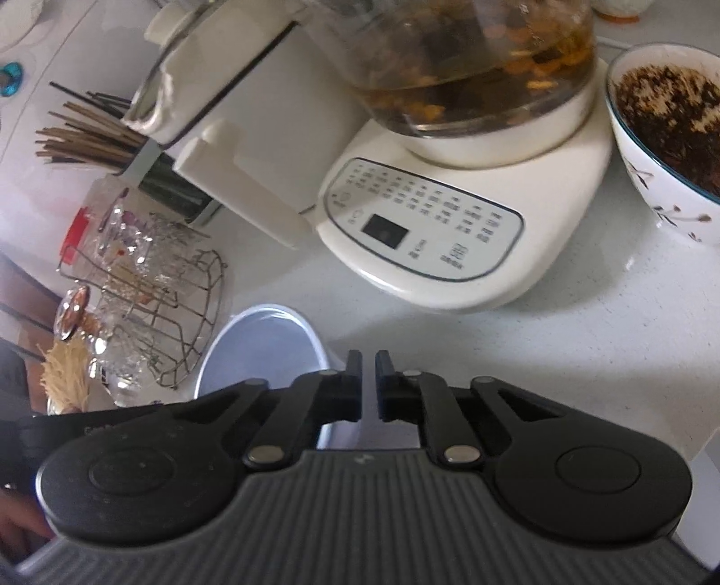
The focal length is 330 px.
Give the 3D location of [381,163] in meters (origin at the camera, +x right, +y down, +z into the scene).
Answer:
(0.011, -0.076, 0.212)

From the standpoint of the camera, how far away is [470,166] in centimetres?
16.6

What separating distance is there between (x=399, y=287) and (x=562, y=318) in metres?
0.086

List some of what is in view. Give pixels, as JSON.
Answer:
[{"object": "dirty patterned bowl", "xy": [666, 135]}]

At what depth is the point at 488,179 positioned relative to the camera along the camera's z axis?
0.161m

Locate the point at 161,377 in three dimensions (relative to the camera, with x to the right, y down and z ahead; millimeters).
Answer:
(-234, 115, 318)

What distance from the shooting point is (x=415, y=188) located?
18.6 centimetres

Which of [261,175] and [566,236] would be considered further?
[261,175]

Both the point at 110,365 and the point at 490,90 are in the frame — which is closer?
the point at 490,90

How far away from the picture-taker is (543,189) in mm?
142

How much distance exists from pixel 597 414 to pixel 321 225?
197mm

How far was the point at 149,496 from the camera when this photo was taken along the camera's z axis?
0.037 meters

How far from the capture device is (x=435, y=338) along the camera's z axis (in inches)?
7.13

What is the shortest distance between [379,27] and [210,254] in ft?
1.036

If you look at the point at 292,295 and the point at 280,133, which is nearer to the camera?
the point at 280,133

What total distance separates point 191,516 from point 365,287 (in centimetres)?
19.0

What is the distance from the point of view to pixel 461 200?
0.165 metres

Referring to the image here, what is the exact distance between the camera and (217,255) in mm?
341
